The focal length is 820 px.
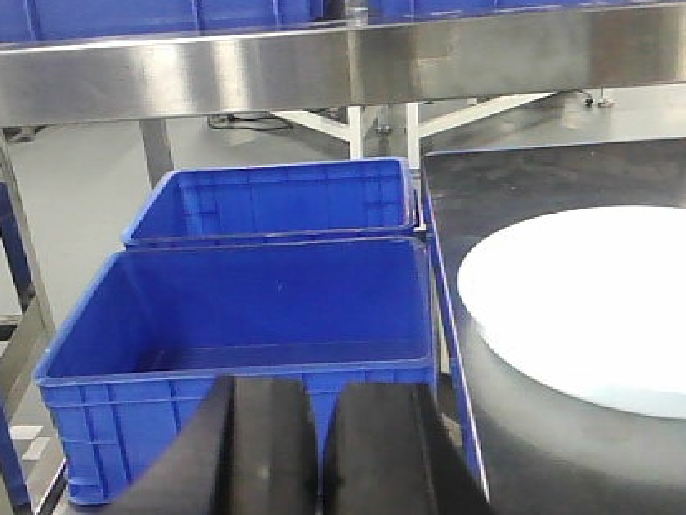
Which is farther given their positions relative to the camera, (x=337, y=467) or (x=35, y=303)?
(x=35, y=303)

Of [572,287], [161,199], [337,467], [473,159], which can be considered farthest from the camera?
[161,199]

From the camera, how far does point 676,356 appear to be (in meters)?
0.38

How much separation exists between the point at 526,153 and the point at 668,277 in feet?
0.70

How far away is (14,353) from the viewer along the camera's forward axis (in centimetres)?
143.4

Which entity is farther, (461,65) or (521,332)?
(461,65)

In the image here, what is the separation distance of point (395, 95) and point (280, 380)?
52.6 cm

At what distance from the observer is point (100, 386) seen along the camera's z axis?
84.1 centimetres

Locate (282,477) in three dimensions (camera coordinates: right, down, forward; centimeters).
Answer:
(-0.7, 2.5, 9.3)

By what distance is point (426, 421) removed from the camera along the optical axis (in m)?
0.10

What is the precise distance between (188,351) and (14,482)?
0.38 meters

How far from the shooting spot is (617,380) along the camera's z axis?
336mm

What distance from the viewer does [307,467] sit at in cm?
9.6

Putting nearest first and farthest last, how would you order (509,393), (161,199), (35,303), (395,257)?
(509,393)
(395,257)
(161,199)
(35,303)

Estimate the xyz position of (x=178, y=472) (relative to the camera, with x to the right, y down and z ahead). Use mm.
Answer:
(-18, 23, 87)

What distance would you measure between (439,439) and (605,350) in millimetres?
312

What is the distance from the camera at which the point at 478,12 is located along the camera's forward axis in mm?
620

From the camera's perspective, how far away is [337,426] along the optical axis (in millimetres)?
99

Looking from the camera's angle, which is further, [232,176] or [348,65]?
[232,176]

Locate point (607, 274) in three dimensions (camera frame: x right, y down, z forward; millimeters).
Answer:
(144, 9, 459)

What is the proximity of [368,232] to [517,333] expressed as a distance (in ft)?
2.49

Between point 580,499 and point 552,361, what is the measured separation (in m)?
0.07

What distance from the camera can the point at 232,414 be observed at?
10.2 centimetres
